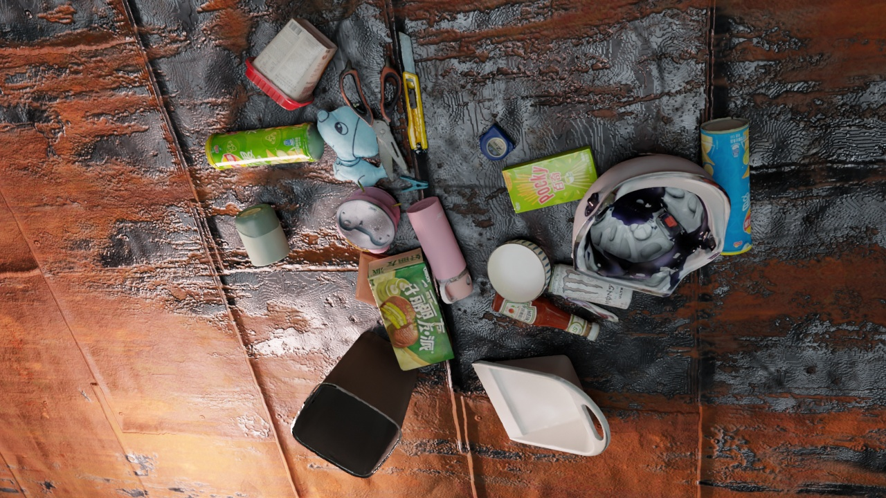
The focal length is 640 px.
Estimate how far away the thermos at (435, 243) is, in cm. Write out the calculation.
Edges: (421, 199), (461, 299)
True size across the line of sight ≈ 20.2 cm
Size in pixels = sqrt((461 - 421)^2 + (299 - 199)^2) = 108 px
Distance from the camera = focal length * true size / size in pixels = 640 * 20.2 / 108 = 119.7 cm
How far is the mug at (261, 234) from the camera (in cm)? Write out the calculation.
Edges: (250, 206), (274, 263)
True size across the line of sight ≈ 12.4 cm
Size in pixels = sqrt((274 - 250)^2 + (263 - 206)^2) = 62 px
Distance from the camera = focal length * true size / size in pixels = 640 * 12.4 / 62 = 128.0 cm
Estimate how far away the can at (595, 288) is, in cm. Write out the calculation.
Edges: (551, 277), (630, 301)
True size across the line of sight ≈ 15.2 cm
Size in pixels = sqrt((630 - 551)^2 + (301 - 277)^2) = 83 px
Distance from the camera = focal length * true size / size in pixels = 640 * 15.2 / 83 = 117.2 cm
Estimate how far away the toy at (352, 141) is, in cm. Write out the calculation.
Edges: (340, 106), (369, 186)
True size across the line of sight ≈ 15.5 cm
Size in pixels = sqrt((369 - 340)^2 + (186 - 106)^2) = 85 px
Distance from the camera = focal length * true size / size in pixels = 640 * 15.5 / 85 = 116.7 cm
